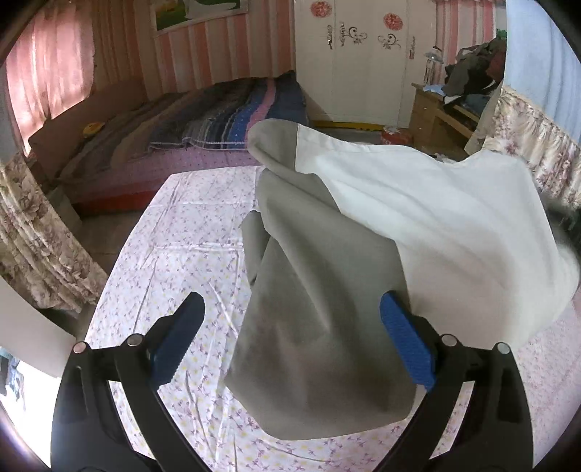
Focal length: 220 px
(1) Which has the lower depth value, the spot at x=185, y=292 or the spot at x=456, y=88?
Solution: The spot at x=185, y=292 sits closer.
(2) Work out how far the spot at x=159, y=228 is from the spot at x=185, y=292. [feet]
Solution: Roughly 0.4 feet in a straight line.
(3) I want the one farther from the camera, the spot at x=154, y=102 or the spot at x=395, y=57.
Solution: Looks like the spot at x=154, y=102.
(4) Work out how far the spot at x=367, y=102 is from the camera's viewpoint. [feet]
Solution: 7.0 feet.
